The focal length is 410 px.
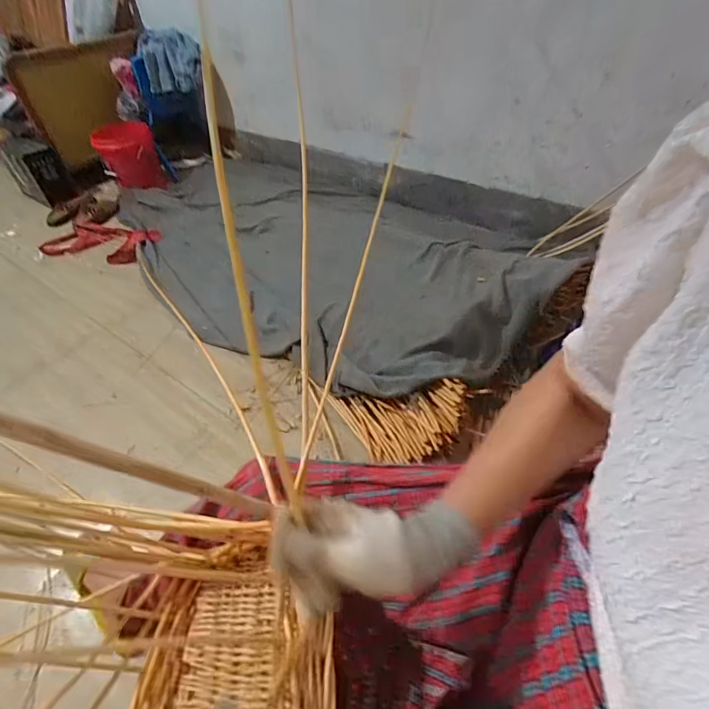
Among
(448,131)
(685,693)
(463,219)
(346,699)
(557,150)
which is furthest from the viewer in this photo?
(463,219)

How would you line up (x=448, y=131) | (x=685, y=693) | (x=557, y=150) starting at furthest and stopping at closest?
(x=448, y=131) > (x=557, y=150) > (x=685, y=693)

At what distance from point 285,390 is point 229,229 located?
78.0cm

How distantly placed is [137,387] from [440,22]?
42.02 inches

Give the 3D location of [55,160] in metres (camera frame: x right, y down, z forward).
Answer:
(-1.189, -0.772, 1.626)

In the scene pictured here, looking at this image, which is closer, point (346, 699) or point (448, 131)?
point (346, 699)

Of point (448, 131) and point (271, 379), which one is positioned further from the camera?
point (448, 131)

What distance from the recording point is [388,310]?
109.4 cm

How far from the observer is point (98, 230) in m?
1.552

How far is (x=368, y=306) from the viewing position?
1.085 metres

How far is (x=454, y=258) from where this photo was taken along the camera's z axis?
1194mm

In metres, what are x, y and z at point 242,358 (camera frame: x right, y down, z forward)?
(-0.315, 0.011, 1.151)

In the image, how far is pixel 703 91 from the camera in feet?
3.442

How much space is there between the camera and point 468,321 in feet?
3.250

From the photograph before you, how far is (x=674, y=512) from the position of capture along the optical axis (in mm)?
203

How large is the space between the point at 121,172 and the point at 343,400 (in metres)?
1.516

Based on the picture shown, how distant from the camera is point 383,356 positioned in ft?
3.454

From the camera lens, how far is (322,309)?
113.4 cm

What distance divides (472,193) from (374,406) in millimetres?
918

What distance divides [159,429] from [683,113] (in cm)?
158.3

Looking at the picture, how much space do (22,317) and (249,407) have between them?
0.830 metres

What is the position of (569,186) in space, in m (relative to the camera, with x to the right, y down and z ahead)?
(0.674, -0.526, 1.282)
